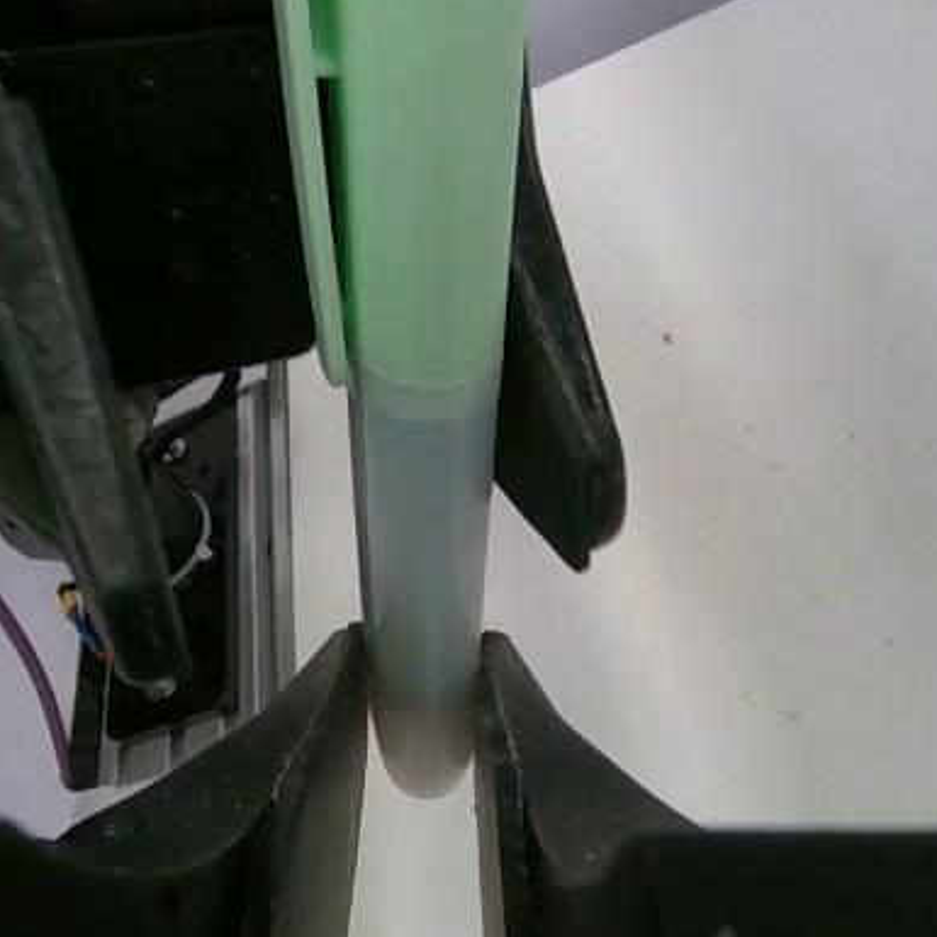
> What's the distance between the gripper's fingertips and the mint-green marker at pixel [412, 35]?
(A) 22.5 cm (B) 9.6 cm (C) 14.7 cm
B
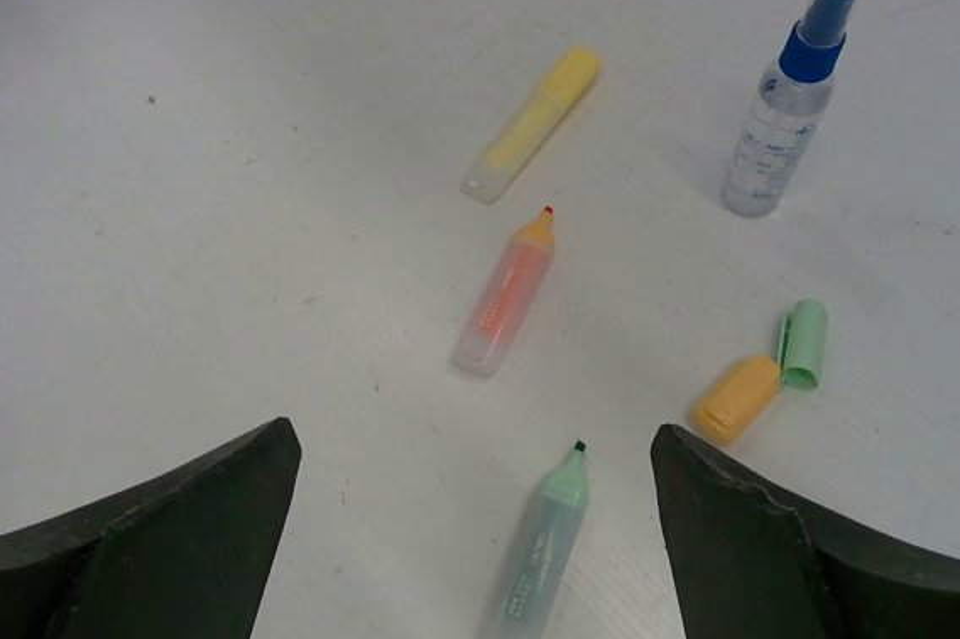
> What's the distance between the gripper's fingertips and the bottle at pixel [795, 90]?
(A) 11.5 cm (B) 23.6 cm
B
